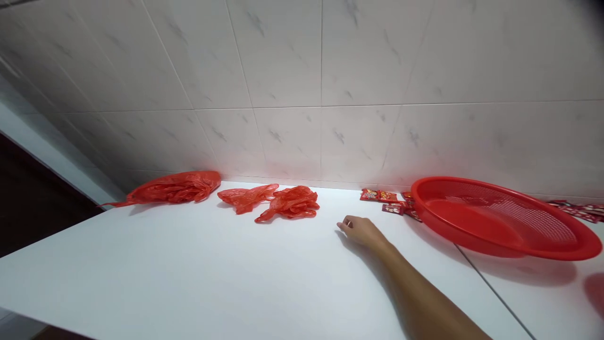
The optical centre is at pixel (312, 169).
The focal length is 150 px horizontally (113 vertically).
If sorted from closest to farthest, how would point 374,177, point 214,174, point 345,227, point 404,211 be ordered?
point 345,227
point 404,211
point 374,177
point 214,174

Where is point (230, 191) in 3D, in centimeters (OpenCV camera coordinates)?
(-32.9, 11.6, 60.1)

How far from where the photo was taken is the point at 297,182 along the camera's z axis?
73.0 cm

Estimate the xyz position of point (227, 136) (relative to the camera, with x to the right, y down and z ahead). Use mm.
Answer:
(-363, -191, 646)

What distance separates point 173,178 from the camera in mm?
687

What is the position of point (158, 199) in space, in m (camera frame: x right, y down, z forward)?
(-0.660, 0.170, 0.643)

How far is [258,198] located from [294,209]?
17.3 cm

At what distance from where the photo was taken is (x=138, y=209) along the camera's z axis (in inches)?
23.47

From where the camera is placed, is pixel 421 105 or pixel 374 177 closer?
pixel 421 105

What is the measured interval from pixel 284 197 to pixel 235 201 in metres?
0.192

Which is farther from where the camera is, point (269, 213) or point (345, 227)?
point (269, 213)

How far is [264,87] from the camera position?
49.7 cm

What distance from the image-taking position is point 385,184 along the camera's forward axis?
2.191 ft

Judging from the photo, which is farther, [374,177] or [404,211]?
[374,177]

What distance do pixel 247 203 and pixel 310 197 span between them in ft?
0.793

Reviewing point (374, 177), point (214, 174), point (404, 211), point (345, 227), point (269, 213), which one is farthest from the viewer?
point (214, 174)

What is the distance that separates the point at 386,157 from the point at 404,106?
22.4 cm

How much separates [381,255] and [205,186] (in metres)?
0.727

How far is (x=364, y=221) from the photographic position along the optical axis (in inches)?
16.44

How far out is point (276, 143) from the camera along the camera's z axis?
620 mm

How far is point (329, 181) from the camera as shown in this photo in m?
0.692

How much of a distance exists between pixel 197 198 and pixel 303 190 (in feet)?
1.526

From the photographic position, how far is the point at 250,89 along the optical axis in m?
0.507
